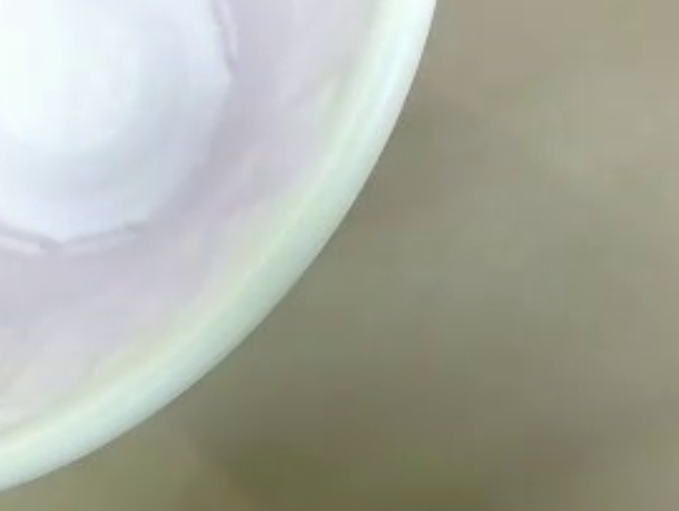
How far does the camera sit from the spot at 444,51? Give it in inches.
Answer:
approximately 6.5 inches
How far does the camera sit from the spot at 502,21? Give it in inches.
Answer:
approximately 6.6 inches
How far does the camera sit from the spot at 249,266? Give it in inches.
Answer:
approximately 2.4 inches
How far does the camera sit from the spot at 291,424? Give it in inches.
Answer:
approximately 6.5 inches
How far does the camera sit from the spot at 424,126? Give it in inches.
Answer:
approximately 6.5 inches
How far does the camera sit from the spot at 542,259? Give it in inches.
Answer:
approximately 6.7 inches
